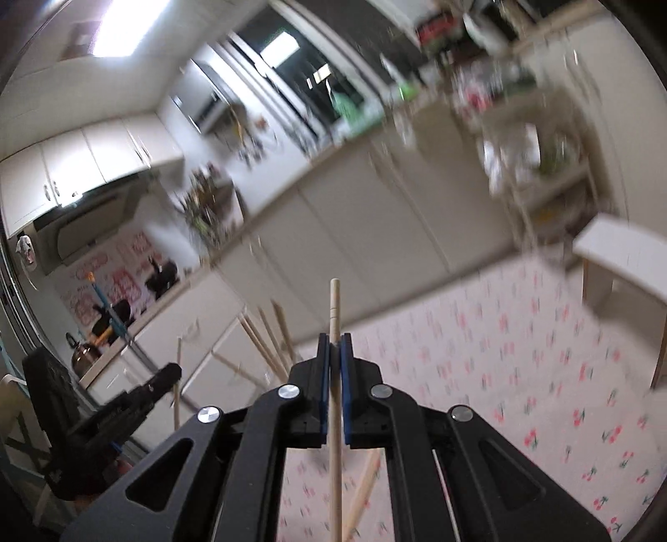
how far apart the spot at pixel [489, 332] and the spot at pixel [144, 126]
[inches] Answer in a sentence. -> The spot at pixel [489, 332] and the spot at pixel [144, 126] sit about 96.4 inches from each other.
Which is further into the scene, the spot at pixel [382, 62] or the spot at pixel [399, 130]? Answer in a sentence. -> Of the spot at pixel [382, 62] and the spot at pixel [399, 130], the more remote from the camera is the spot at pixel [382, 62].
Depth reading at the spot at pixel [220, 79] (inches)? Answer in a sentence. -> The camera sees the spot at pixel [220, 79] at a depth of 49.3 inches.
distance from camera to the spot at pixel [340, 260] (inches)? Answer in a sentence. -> In this image, the depth of the spot at pixel [340, 260] is roughly 46.2 inches.
